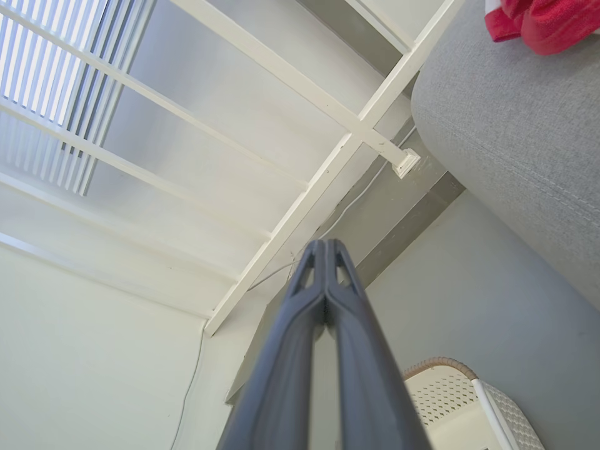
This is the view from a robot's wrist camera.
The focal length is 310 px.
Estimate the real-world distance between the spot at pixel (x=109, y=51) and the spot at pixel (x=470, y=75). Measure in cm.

78.3 cm

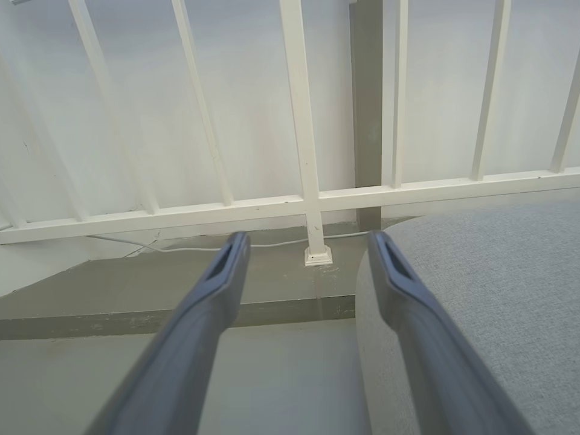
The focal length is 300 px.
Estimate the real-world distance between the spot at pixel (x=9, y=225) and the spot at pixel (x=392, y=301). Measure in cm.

103.6 cm

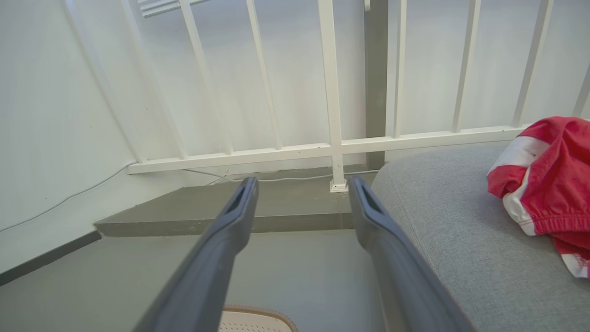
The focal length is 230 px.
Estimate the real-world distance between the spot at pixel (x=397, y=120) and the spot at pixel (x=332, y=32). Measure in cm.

32.8 cm

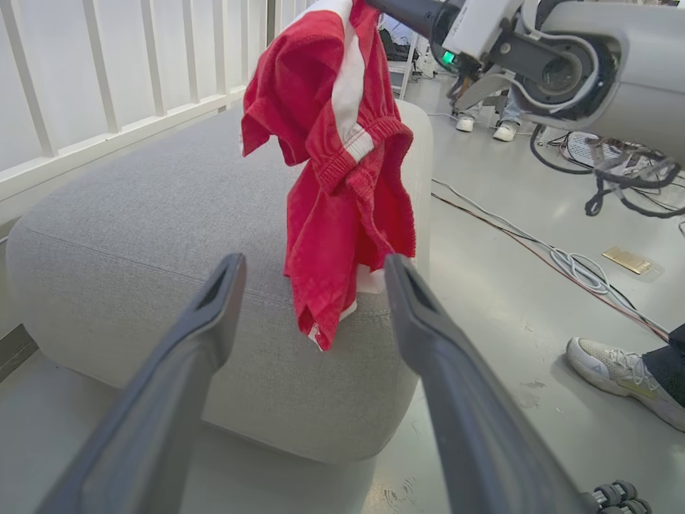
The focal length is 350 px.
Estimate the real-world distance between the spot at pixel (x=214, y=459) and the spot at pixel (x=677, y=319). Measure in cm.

116.8 cm

